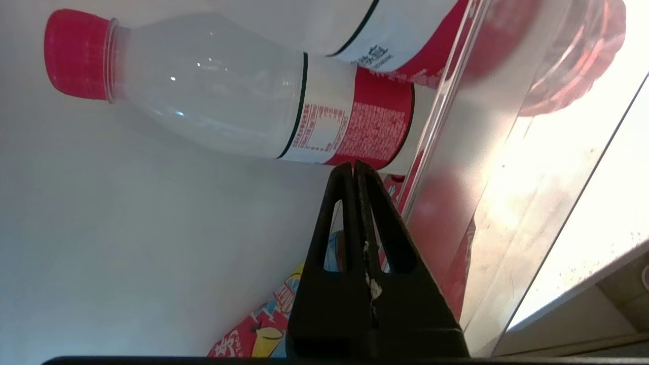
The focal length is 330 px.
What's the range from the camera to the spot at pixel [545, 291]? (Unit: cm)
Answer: From the viewpoint of this photo, the spot at pixel [545, 291] is 48.6 centimetres away.
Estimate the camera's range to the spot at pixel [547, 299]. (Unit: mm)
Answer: The distance between the lens and the spot at pixel [547, 299] is 479 millimetres.
